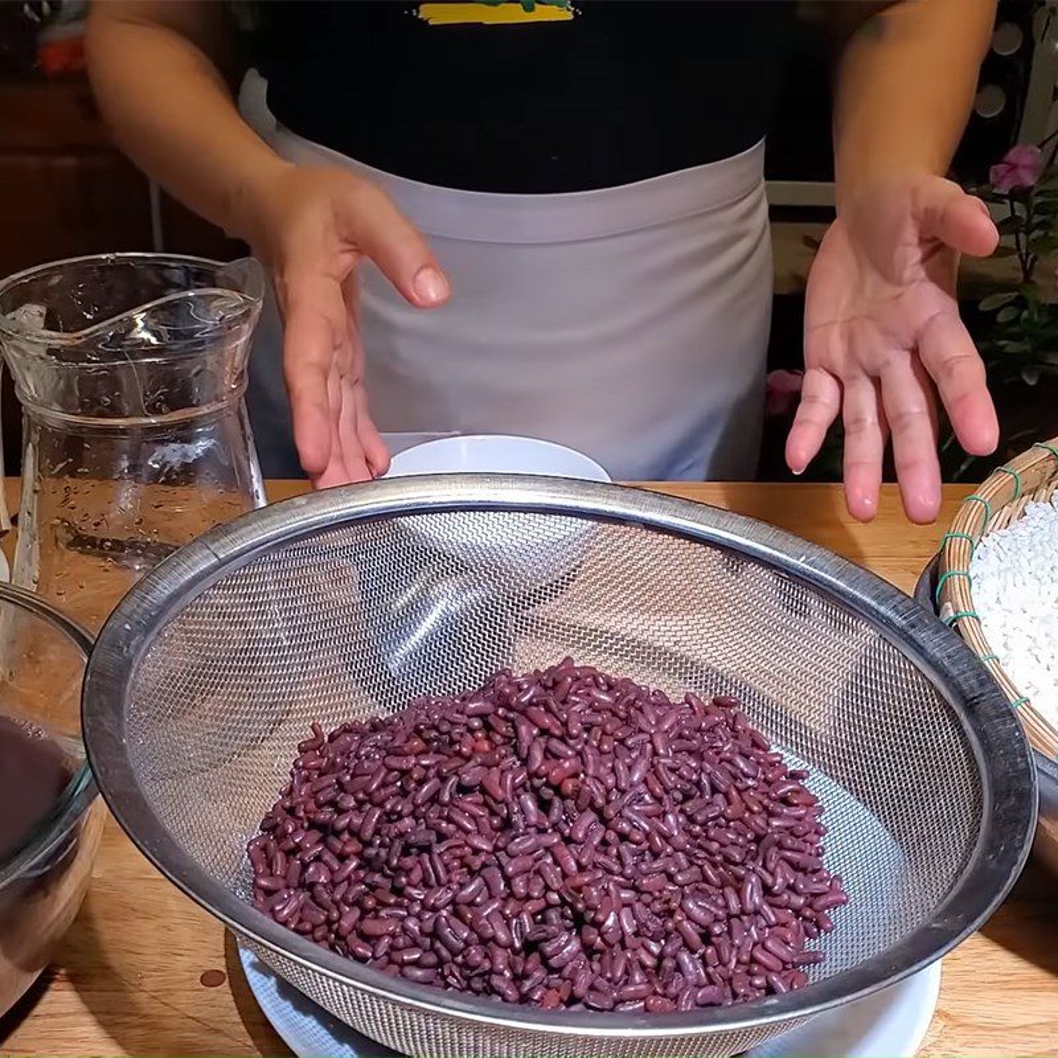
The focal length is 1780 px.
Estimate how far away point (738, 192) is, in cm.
96.7
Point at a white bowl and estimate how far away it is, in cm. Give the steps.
Pixel: (495, 458)
Endpoints: (397, 455), (609, 476)
Apparent span = sqrt((609 - 397)^2 + (476 - 455)^2) = 213 px
Actual span: about 10.1 cm
Distance = focal length * actual span / apparent span = 1780 * 10.1 / 213 = 84.4 cm
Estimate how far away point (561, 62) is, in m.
0.887
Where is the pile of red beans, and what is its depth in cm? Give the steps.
Pixel: (556, 849)
Endpoints: (265, 828), (836, 876)
Apparent span = sqrt((836 - 265)^2 + (876 - 828)^2) = 573 px
Actual span: about 20.2 cm
Distance = focal length * actual span / apparent span = 1780 * 20.2 / 573 = 62.8 cm
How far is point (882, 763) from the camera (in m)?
0.671
